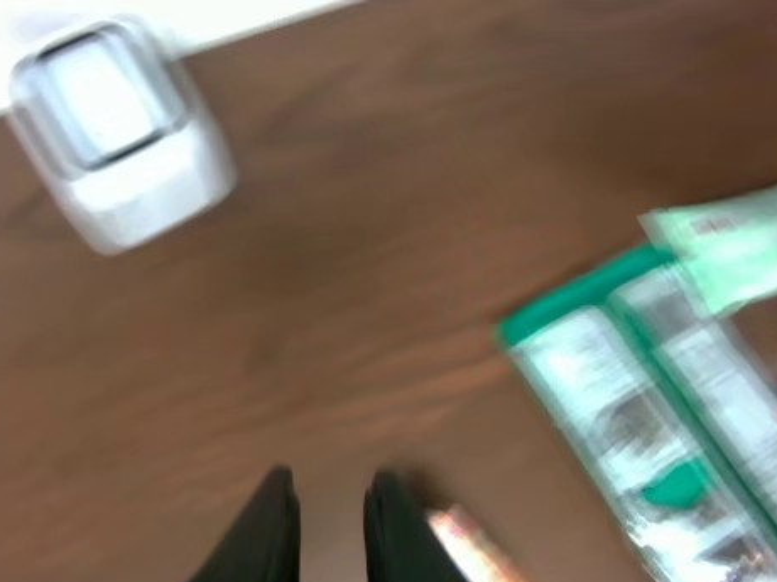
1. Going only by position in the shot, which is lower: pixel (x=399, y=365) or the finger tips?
the finger tips
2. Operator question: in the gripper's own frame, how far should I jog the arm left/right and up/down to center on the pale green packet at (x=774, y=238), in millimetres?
right by 300 mm, then down by 51 mm
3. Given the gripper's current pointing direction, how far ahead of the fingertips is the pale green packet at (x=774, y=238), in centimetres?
28.4 cm
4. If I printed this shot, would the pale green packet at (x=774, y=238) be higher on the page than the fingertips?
yes
